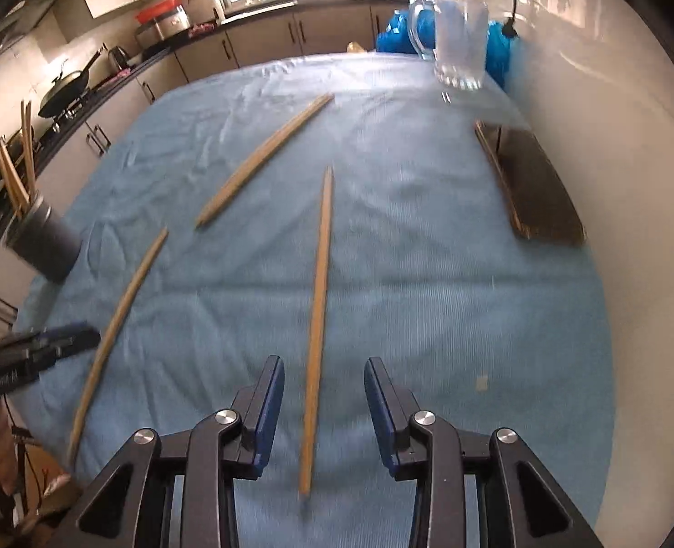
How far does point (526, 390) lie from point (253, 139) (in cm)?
33.8

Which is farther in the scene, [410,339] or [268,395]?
[410,339]

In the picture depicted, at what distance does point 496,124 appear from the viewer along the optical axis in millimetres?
264

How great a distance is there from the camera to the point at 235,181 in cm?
23.8

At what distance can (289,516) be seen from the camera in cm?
10.9

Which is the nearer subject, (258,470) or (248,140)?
(258,470)

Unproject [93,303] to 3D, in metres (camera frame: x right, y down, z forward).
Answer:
(-0.237, 0.024, 0.195)

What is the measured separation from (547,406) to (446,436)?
0.119m

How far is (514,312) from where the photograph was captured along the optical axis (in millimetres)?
156

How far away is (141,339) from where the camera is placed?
0.563 feet

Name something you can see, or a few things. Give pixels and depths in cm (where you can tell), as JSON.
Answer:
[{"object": "glass mug", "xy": [456, 36]}, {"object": "dark flat phone", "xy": [532, 190], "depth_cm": 19.8}, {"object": "dark holder", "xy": [47, 243]}]

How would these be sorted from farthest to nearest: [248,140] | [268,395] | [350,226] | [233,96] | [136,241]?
[233,96]
[248,140]
[136,241]
[350,226]
[268,395]

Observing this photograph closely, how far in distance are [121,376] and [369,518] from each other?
0.199 m

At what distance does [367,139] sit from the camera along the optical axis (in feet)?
0.845

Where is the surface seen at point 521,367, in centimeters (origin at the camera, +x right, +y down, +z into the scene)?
(11.4, 5.5, 13.7)

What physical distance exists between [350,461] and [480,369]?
9.0 cm

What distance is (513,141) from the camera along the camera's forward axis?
23.3 centimetres

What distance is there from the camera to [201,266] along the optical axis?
200 millimetres
